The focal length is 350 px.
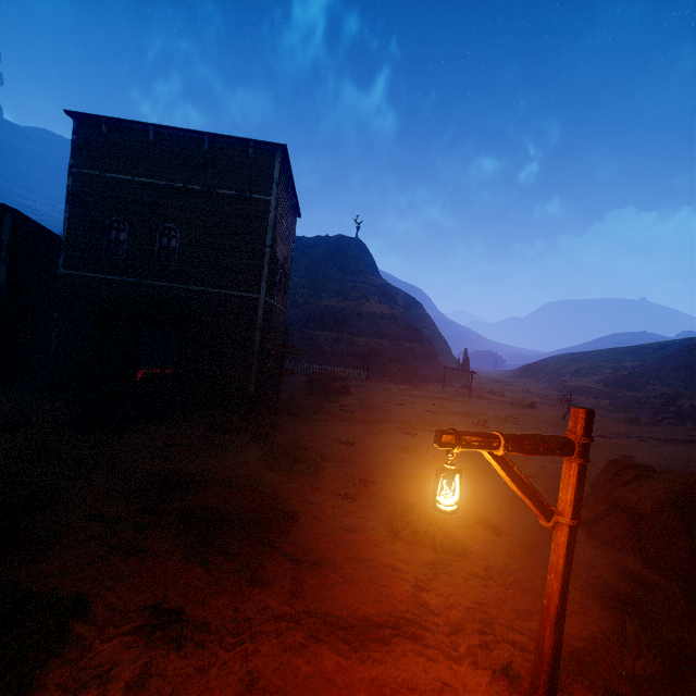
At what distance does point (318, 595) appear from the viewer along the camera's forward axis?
5.13 meters

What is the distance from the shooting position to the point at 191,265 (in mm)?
14117

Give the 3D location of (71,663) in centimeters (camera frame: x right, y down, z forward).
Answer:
(-296, 338, 372)

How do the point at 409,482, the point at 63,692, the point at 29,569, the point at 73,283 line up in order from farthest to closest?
the point at 73,283 > the point at 409,482 > the point at 29,569 > the point at 63,692

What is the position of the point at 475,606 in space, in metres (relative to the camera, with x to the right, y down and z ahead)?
(1.95, 3.94, 5.31)

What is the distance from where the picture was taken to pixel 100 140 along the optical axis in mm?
13727

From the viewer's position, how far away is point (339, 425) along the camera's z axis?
14.6 m

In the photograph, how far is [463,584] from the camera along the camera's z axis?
18.9 ft

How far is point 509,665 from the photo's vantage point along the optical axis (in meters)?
4.28

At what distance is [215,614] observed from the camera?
456 cm

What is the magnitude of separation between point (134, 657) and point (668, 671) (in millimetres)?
6625

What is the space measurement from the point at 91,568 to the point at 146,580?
0.86 metres

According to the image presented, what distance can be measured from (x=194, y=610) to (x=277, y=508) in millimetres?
2930

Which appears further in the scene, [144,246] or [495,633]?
[144,246]

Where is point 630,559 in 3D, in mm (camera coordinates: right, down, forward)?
(5787, 4338, 7137)

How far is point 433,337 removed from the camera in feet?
186

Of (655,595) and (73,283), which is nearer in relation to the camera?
(655,595)

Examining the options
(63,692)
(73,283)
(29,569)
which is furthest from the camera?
(73,283)

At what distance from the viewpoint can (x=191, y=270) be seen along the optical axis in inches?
556

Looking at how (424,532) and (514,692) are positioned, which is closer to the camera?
(514,692)

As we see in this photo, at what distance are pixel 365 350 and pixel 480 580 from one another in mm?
27135

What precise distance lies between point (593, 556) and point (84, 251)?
736 inches

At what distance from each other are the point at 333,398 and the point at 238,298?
338 inches
